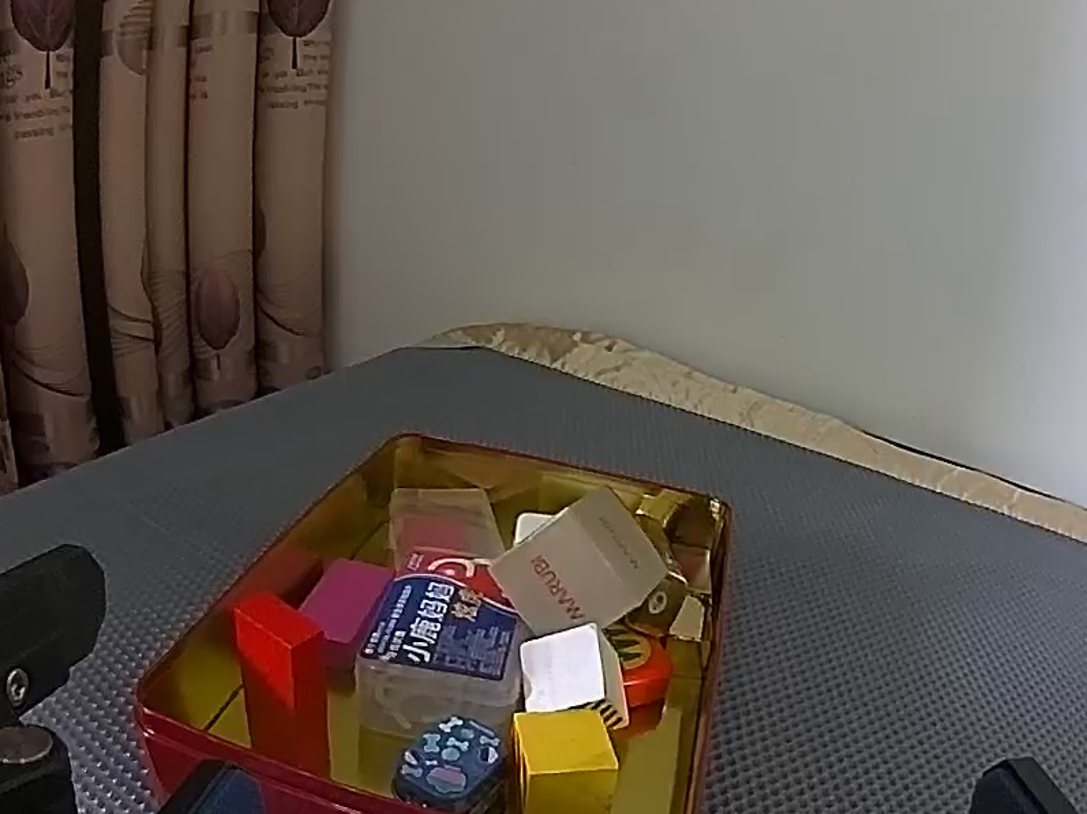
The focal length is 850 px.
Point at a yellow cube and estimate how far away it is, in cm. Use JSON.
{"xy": [566, 761], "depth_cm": 27.7}
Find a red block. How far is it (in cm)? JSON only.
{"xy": [278, 644], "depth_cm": 26.0}
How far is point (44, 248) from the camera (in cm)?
64.6
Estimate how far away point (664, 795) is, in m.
0.311
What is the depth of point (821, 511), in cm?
55.4
